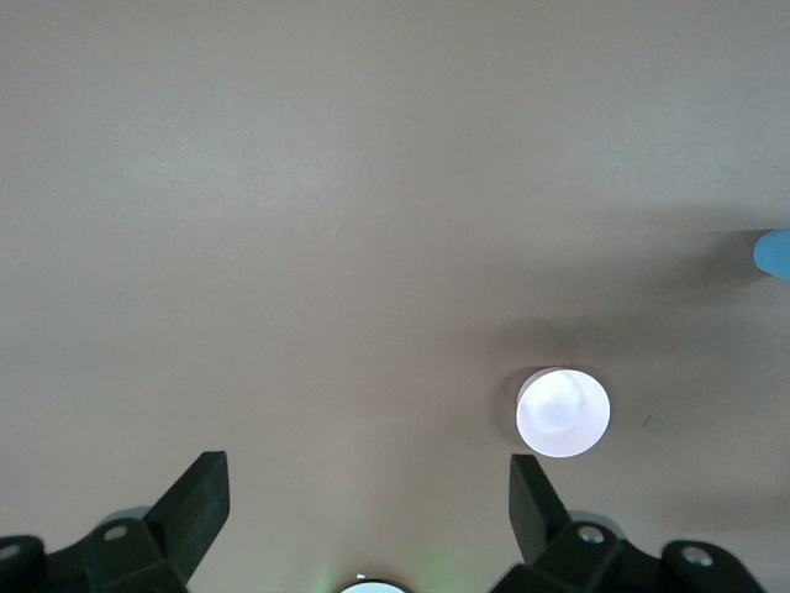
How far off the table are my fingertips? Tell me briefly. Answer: The fingertips are 45.9 centimeters off the table.
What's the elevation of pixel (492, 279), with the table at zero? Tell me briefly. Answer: Measured up from the table, pixel (492, 279) is at 0.0 centimeters.
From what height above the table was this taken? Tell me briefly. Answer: The camera is 60.8 centimeters above the table.
